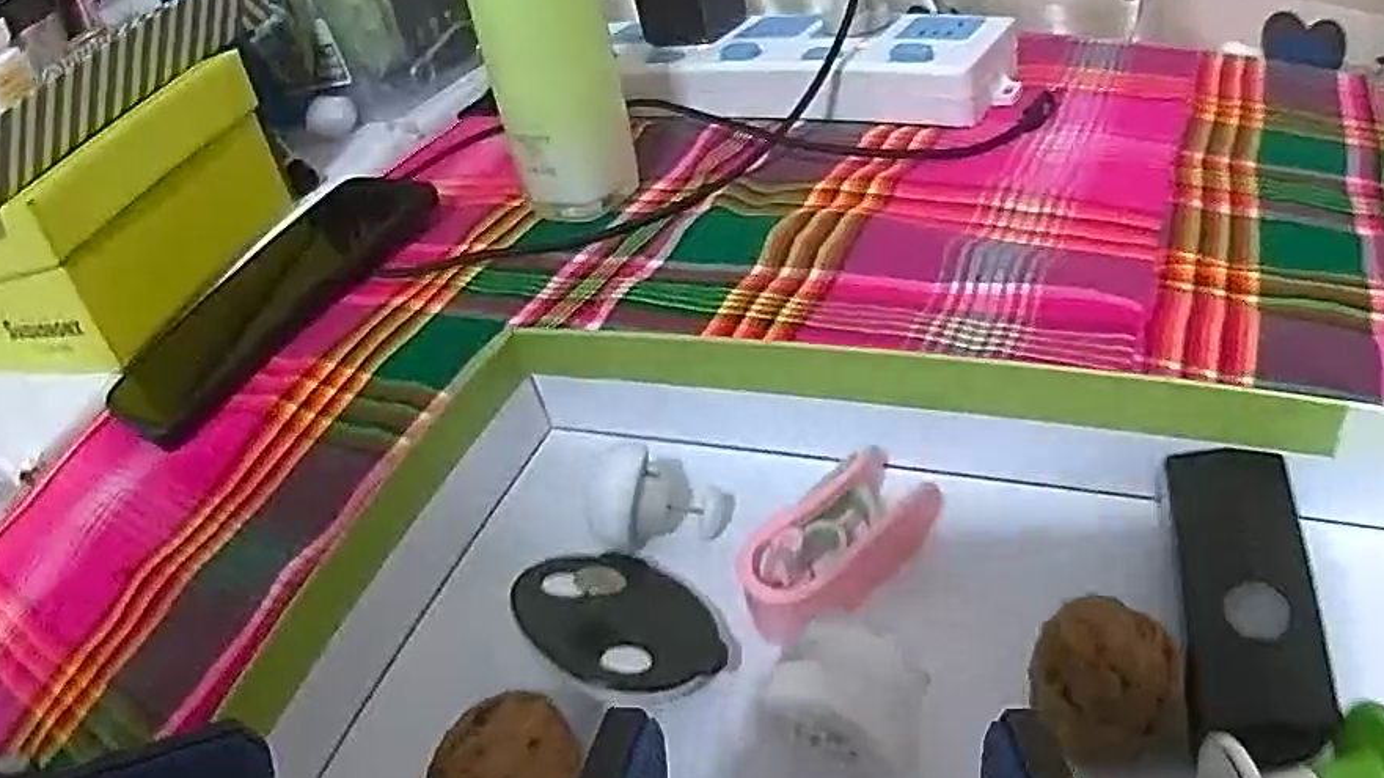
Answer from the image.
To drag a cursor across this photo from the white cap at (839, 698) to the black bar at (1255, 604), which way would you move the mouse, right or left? right
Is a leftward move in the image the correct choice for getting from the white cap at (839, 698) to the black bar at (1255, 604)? no
